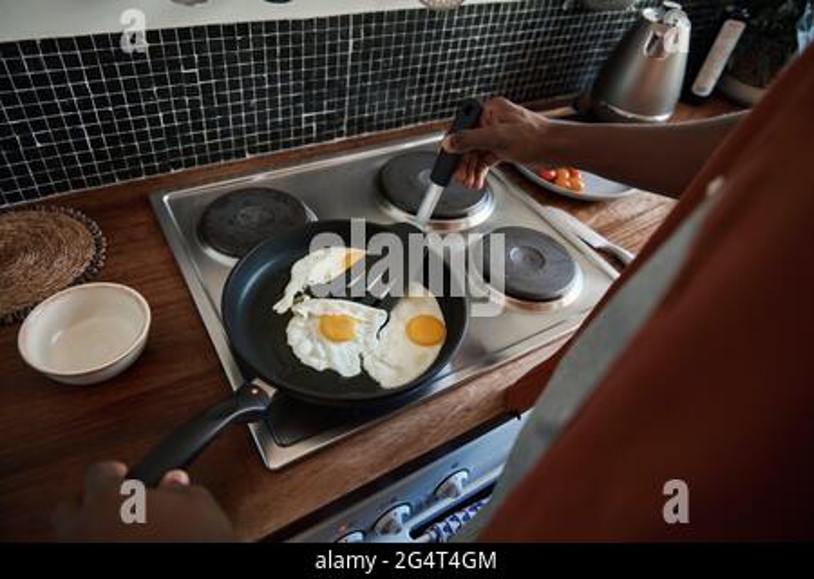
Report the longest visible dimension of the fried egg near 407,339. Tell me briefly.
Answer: About 11.4 cm.
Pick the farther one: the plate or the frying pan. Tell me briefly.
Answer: My answer is the plate.
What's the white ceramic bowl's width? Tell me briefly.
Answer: Close to 13.5 cm.
